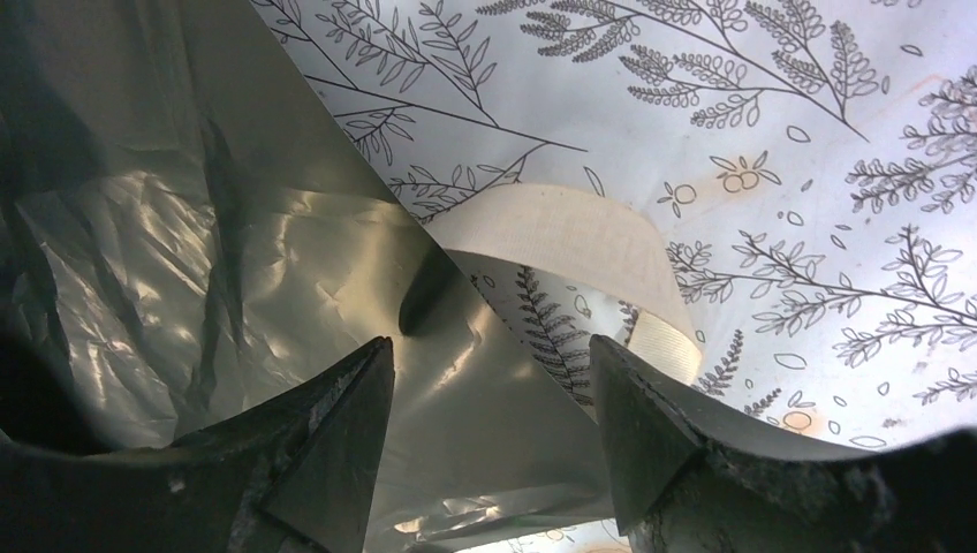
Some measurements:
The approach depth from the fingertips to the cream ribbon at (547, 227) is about 0.022 m.
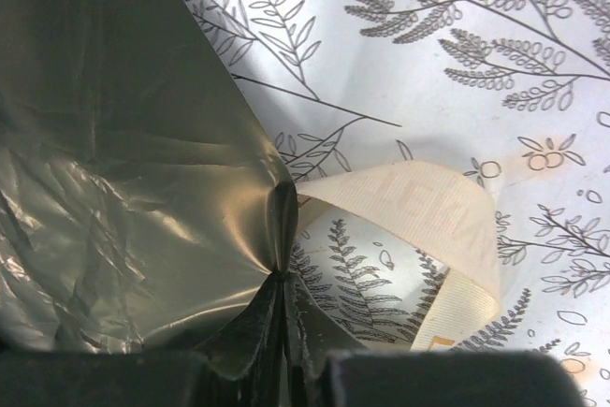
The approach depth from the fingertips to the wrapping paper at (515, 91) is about 0.017 m.
